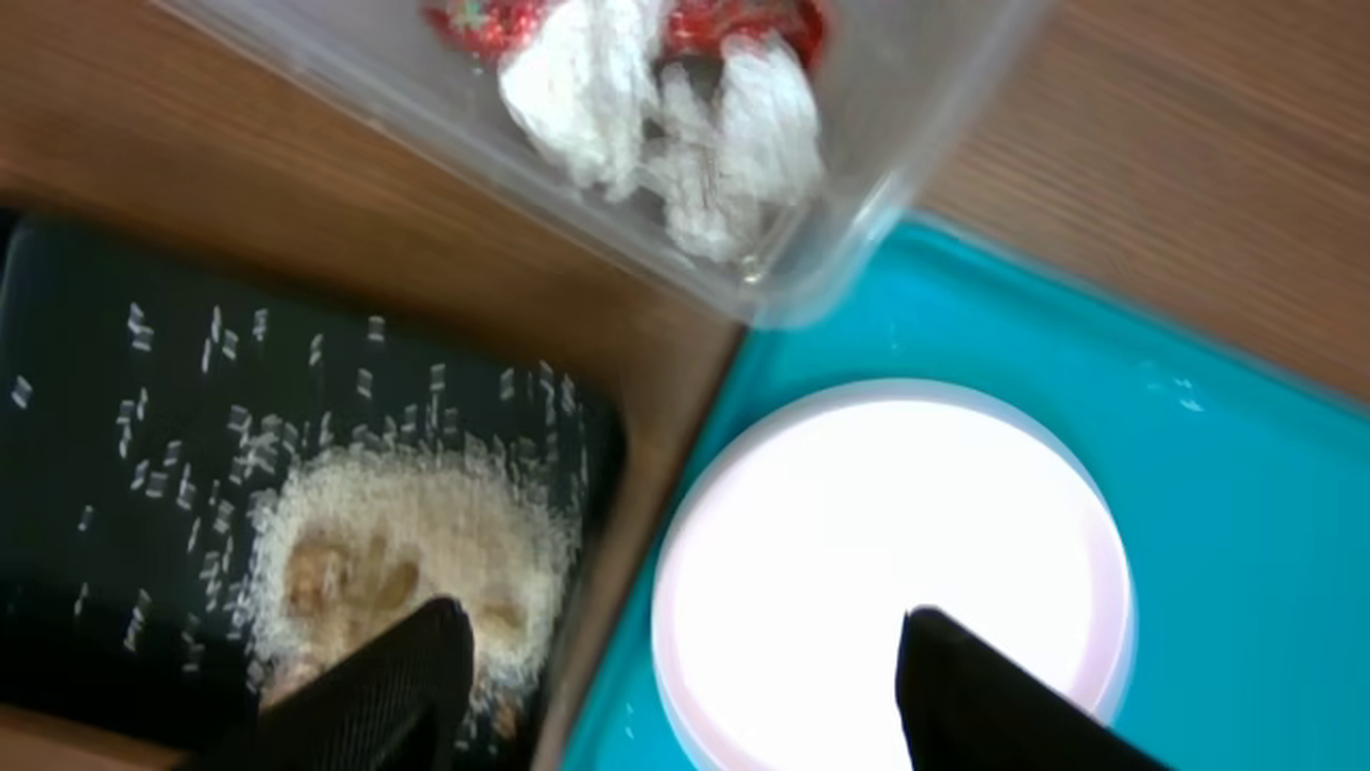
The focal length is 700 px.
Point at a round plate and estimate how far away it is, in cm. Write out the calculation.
Position in the image: (895, 500)
Edge pixels: (656, 578), (1127, 569)
Size in pixels = sqrt((1127 - 656)^2 + (578 - 569)^2) = 471 px
True size: about 18.2 cm
Depth = focal length * true size / size in pixels = 700 * 18.2 / 471 = 27.0 cm
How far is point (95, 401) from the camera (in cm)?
28.0
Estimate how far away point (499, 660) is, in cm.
28.9
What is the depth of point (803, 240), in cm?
25.9
